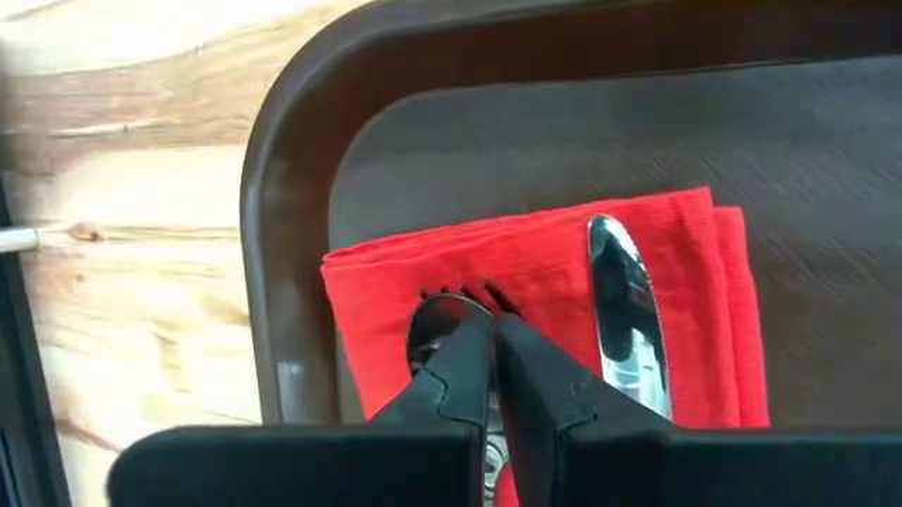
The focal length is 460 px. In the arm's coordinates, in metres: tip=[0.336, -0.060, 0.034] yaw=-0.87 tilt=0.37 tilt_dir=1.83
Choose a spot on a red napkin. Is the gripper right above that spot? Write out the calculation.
Red napkin: pixel (522, 251)
Where the gripper would land: (522, 302)
Gap right in the image ≈ 0.003 m
Gap up in the image ≈ 0.019 m
Image right, in the arm's axes = (cos(yaw), sin(yaw)) = (cos(-0.87), sin(-0.87)) = (0.645, -0.764)
Image up, in the arm's axes = (-sin(yaw), cos(yaw)) = (0.764, 0.645)
Move = gap right · image right + gap up · image up = 0.003 · (0.645, -0.764) + 0.019 · (0.764, 0.645) = (0.016, 0.010) m
New position = tip + move = (0.336, -0.060) + (0.016, 0.010) = (0.352, -0.050) m
Length of the move = √(0.016² + 0.010²) = 0.019 m
Lined up (within 0.02 m)? 0.019 < 0.02, so yes
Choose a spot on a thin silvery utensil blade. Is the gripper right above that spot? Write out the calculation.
Thin silvery utensil blade: pixel (627, 323)
Where the gripper would land: (522, 302)
Gap right in the image ≈ 0.030 m
Gap up in the image ≈ 0.003 m
Image right, in the arm's axes = (cos(yaw), sin(yaw)) = (cos(-0.87), sin(-0.87)) = (0.645, -0.764)
Image up, in the arm's axes = (-sin(yaw), cos(yaw)) = (0.764, 0.645)
Move = gap right · image right + gap up · image up = 0.030 · (0.645, -0.764) + 0.003 · (0.764, 0.645) = (0.022, -0.021) m
New position = tip + move = (0.336, -0.060) + (0.022, -0.021) = (0.358, -0.081) m
Length of the move = √(0.022² + (-0.021)²) = 0.030 m
Lined up (within 0.02 m)? 0.030 ≥ 0.02, so no
